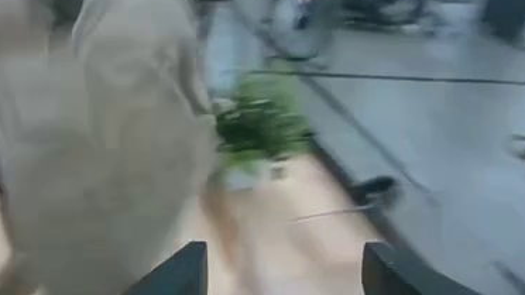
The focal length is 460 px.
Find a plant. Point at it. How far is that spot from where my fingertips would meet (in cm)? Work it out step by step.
Where the fingertips would meet: pixel (287, 257), depth ~ 10.9 cm
Plant: pixel (263, 127), depth ~ 58.2 cm
Forward = object depth - fingertip depth = 58.2 - 10.9 = 47.3 cm
Right of the fingertips ~ 1.5 cm
Down from the fingertips ~ -8.4 cm
Straight-line distance = sqrt(forward**2 + right**2 + down**2) = sqrt(47.3**2 + 1.5**2 + (-8.4)**2) = 48.1 cm
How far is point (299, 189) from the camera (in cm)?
68.0
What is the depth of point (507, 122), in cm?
343.4
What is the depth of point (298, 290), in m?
0.52
